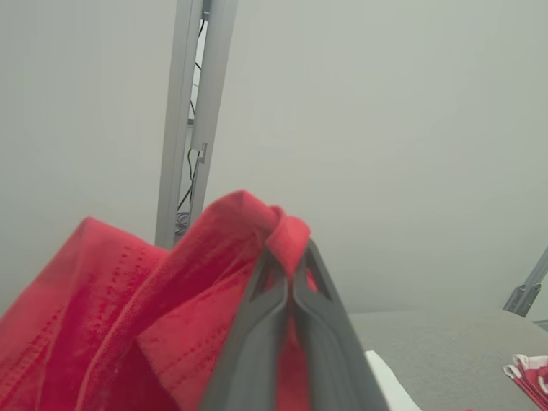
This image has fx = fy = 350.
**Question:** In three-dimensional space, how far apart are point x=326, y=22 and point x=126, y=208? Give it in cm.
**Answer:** Approximately 41.8 centimetres.

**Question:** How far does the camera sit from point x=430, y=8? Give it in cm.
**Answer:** About 55.1 centimetres from the camera.

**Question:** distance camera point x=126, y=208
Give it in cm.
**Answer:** About 57.3 centimetres from the camera.

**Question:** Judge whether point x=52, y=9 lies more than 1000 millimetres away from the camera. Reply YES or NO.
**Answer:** NO

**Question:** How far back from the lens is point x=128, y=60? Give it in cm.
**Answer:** Its depth is about 47.5 centimetres.

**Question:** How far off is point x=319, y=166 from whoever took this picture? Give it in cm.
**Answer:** It's 63.9 centimetres away.

